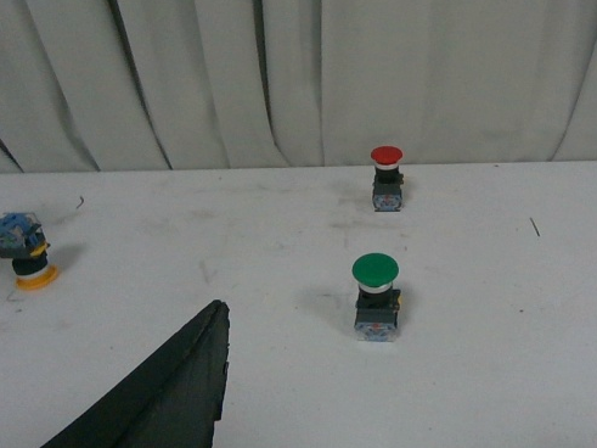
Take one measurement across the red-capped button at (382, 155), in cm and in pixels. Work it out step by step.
True size ≈ 3.6 cm
Edges: (371, 155), (401, 155)
Size in the image = 401 - 371 = 30 px
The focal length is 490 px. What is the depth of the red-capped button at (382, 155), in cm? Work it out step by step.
Depth = focal length * true size / size in the image = 490 * 3.6 / 30 = 58.8 cm
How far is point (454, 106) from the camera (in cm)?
64.4
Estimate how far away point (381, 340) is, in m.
0.425
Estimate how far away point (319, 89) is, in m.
0.632
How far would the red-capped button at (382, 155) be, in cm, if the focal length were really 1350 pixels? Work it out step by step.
Depth = focal length * true size / size in the image = 1350 * 3.6 / 30 = 162.0 cm
